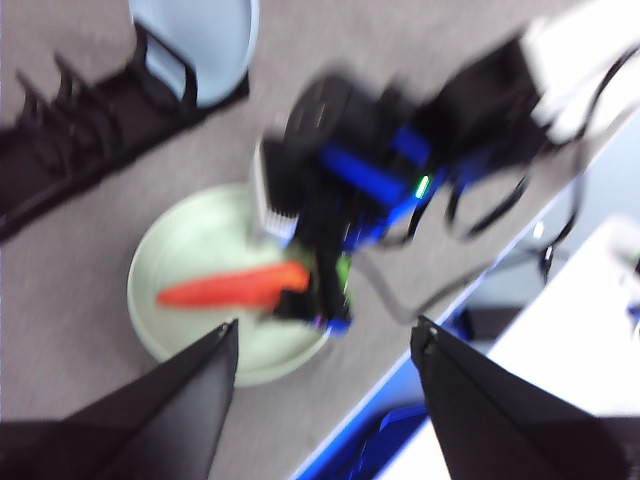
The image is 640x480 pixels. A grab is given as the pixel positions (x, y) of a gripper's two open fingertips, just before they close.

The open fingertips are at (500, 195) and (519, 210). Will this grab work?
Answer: Yes

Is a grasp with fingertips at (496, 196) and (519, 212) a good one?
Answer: Yes

